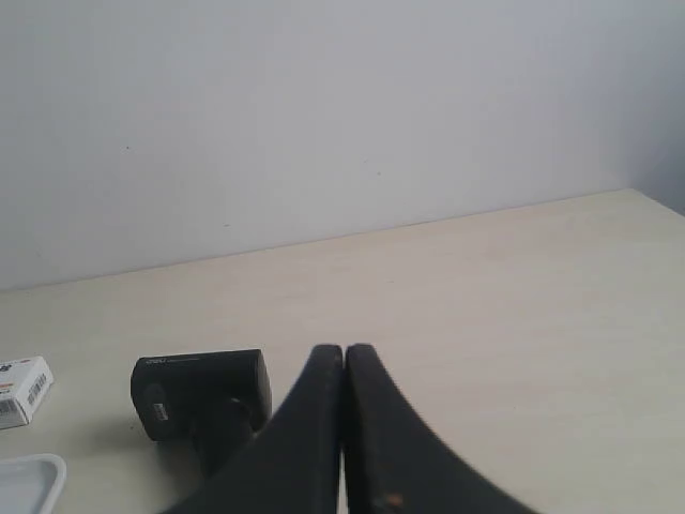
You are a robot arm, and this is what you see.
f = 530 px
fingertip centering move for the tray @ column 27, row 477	23.3 centimeters left, then 23.7 centimeters down
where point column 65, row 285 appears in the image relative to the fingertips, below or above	above
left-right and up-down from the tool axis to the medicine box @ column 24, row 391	26.6 centimeters left, then 21.0 centimeters down
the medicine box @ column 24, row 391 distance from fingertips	43.9 centimeters
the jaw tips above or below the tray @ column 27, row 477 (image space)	above
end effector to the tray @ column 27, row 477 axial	21.2 centimeters
